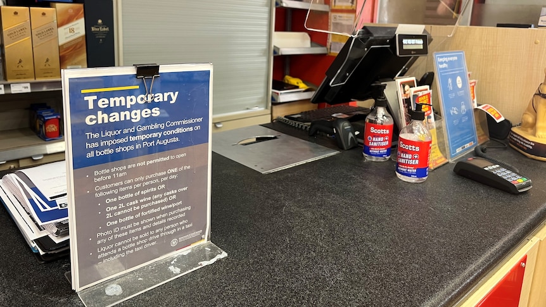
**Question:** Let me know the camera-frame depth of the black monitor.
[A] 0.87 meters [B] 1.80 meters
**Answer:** B

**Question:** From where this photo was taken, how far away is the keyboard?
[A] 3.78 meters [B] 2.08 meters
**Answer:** B

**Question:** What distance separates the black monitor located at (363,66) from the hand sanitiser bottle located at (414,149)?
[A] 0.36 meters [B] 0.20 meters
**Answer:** A

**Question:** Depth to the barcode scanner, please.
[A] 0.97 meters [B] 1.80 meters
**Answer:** B

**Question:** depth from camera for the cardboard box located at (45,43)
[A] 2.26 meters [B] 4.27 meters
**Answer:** A

